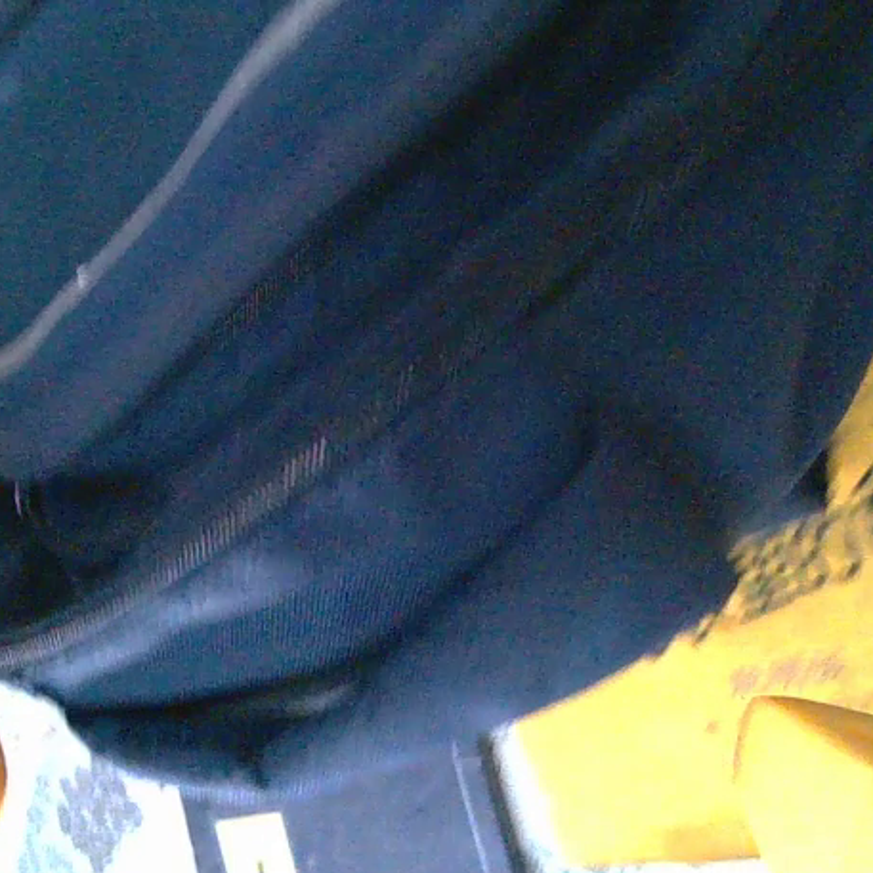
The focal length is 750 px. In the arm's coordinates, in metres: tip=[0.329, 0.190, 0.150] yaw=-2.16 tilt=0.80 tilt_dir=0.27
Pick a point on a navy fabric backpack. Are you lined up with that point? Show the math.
Navy fabric backpack: at (237, 348)
Spot straight below the gripper: (527, 672)
Offset right in the picture ≈ -0.074 m
Offset up in the picture ≈ 0.067 m
Picture right, in the arm's axes = (cos(yaw), sin(yaw)) = (cos(-2.16), sin(-2.16)) = (-0.556, -0.831)
Picture up, in the arm's axes = (-sin(yaw), cos(yaw)) = (0.831, -0.556)
Move = offset right × picture right + offset up × picture up = -0.074 × (-0.556, -0.831) + 0.067 × (0.831, -0.556) = (0.097, 0.024) m
New position = tip + move = (0.329, 0.190) + (0.097, 0.024) = (0.426, 0.214) m
Length of the move = √(0.097² + 0.024²) = 0.100 m
Lined up (within 0.02 m)? 0.100 ≥ 0.02, so no
